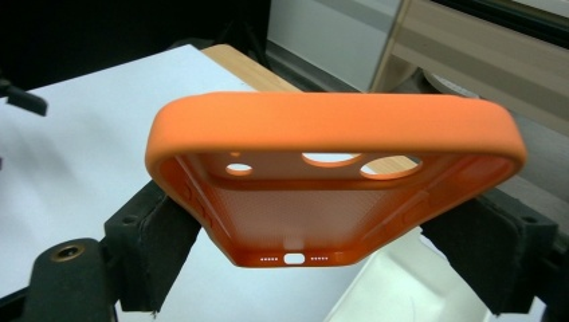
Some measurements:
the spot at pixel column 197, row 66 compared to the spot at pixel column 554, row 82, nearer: The spot at pixel column 197, row 66.
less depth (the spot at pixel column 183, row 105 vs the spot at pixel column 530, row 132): The spot at pixel column 183, row 105.
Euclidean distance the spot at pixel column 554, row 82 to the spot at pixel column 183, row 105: 142.7 cm.
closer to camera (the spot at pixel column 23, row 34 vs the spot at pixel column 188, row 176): The spot at pixel column 188, row 176.
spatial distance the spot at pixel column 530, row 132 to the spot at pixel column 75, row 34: 227.1 cm.
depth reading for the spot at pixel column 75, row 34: 105.3 cm.
